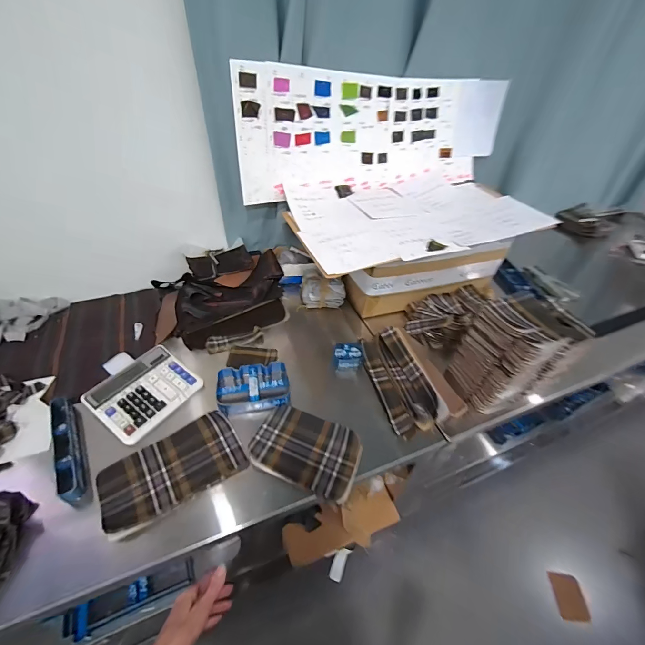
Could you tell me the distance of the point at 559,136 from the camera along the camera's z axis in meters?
1.068

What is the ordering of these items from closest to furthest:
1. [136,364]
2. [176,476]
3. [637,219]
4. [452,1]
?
[176,476] → [136,364] → [452,1] → [637,219]

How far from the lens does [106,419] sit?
629 mm

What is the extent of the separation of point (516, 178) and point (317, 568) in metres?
1.496

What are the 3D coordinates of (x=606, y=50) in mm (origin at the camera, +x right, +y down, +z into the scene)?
(797, -763, 905)

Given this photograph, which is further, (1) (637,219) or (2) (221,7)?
(1) (637,219)

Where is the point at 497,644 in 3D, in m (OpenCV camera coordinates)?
(0.565, 1.043, 1.044)

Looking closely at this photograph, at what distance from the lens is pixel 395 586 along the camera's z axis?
104.8cm

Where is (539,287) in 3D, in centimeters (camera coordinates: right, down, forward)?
(69.7, -11.1, 103.5)

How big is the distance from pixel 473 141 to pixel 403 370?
804 mm

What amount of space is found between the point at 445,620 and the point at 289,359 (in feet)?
3.317

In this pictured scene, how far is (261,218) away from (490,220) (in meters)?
0.617

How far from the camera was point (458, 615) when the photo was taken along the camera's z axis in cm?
107.5

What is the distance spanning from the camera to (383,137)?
940mm

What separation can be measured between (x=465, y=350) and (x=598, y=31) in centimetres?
91.5

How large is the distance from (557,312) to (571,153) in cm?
82.6

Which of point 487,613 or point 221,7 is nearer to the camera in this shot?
point 221,7

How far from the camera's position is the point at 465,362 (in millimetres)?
735

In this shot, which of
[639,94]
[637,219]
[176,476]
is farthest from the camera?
[637,219]

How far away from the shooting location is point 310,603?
105.2 centimetres

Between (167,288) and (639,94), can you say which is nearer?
(167,288)

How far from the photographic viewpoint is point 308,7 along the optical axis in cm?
68.0

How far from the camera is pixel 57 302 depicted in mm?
878
